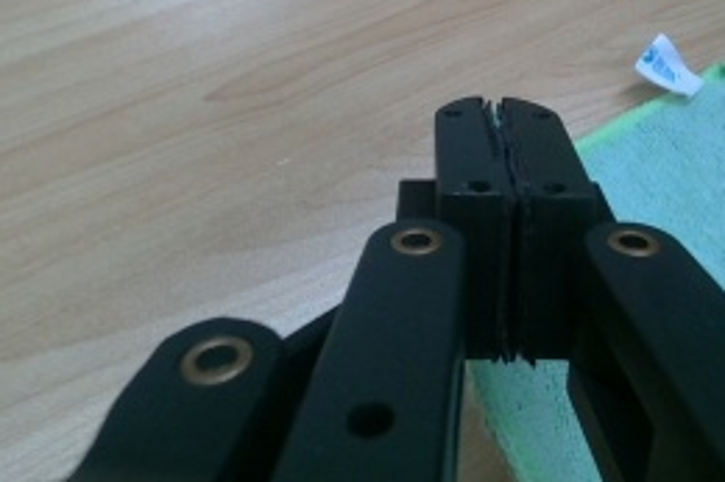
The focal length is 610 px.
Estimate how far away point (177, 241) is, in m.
0.189
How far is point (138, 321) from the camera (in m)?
0.175
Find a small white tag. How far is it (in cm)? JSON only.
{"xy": [662, 68], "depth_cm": 26.1}
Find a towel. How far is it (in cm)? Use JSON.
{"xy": [715, 165], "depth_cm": 24.2}
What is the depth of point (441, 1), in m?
0.264
